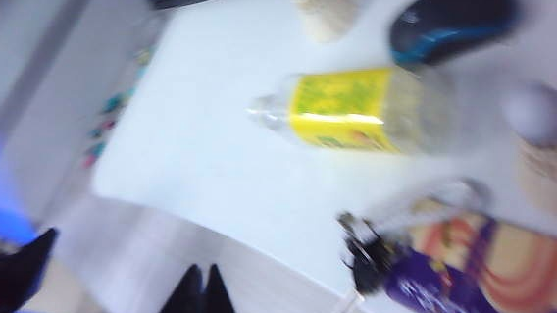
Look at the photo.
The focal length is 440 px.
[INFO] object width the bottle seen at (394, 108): 5.8 centimeters
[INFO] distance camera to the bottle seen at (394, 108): 29.5 centimeters
